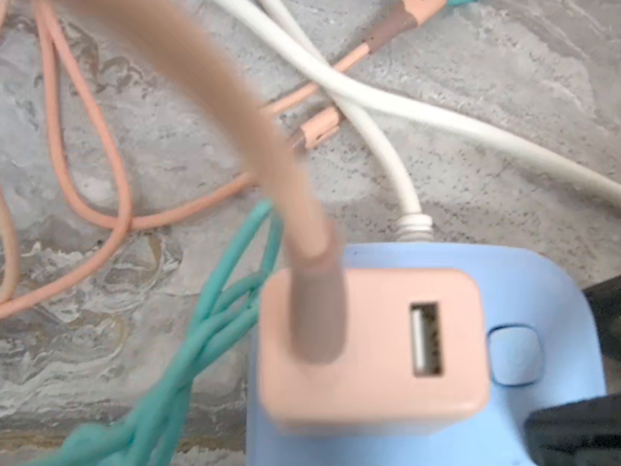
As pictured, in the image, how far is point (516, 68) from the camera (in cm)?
19.0

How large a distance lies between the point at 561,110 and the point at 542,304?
8.3 cm

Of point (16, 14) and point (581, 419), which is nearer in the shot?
point (581, 419)

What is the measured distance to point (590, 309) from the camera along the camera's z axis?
14.4cm

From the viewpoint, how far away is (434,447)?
12.5 centimetres

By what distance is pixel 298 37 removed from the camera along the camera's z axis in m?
0.19

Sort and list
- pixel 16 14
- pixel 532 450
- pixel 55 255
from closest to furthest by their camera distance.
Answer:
pixel 532 450, pixel 55 255, pixel 16 14

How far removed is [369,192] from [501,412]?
0.08 metres

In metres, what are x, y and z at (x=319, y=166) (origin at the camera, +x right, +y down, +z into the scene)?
(0.004, -0.020, 0.178)

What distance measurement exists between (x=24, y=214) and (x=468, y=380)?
151 millimetres

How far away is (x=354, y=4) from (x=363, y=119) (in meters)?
0.05

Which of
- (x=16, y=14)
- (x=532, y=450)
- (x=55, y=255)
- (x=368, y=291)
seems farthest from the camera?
(x=16, y=14)

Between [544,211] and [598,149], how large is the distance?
32 mm

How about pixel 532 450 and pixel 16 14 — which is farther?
pixel 16 14

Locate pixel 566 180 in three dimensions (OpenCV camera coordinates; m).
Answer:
(0.089, -0.016, 0.171)

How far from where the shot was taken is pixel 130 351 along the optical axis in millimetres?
160

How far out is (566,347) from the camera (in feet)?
0.43

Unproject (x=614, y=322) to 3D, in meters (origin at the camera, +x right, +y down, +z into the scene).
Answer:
(0.093, 0.025, 0.145)

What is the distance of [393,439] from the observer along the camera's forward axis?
0.12m

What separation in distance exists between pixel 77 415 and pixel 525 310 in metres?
0.14

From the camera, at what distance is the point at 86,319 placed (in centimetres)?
16.3

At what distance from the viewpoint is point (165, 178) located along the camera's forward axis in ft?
0.58

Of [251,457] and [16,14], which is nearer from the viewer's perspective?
[251,457]
